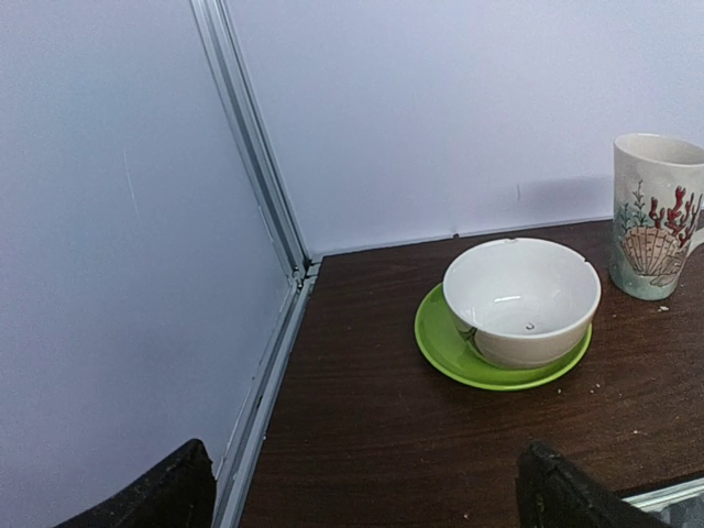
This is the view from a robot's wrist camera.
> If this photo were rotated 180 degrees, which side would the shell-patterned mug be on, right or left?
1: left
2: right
1
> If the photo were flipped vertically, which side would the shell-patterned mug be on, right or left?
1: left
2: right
2
